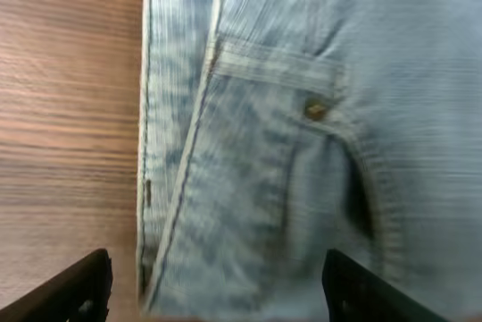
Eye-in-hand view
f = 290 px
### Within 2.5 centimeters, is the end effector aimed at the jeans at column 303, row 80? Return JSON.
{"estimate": false}

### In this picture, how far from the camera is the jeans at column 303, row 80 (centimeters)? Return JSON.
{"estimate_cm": 11.8}

